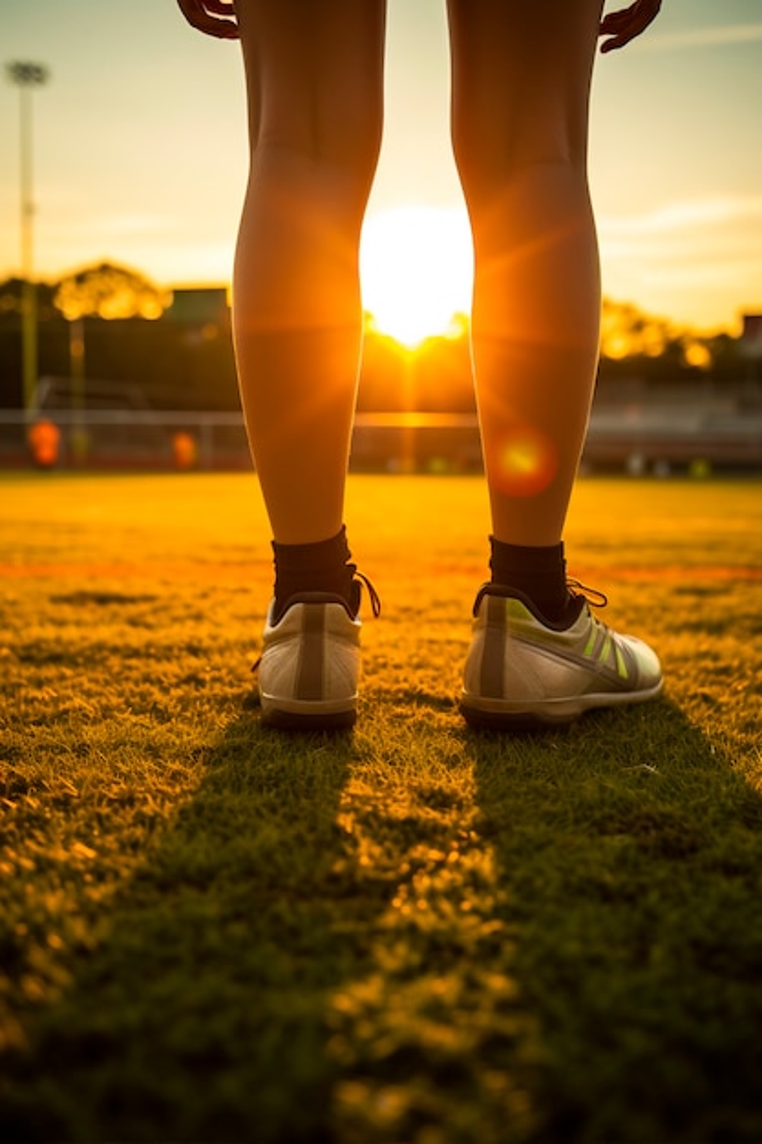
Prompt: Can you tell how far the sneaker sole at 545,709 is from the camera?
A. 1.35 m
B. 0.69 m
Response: A

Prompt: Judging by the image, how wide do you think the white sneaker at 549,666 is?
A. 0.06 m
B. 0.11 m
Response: B

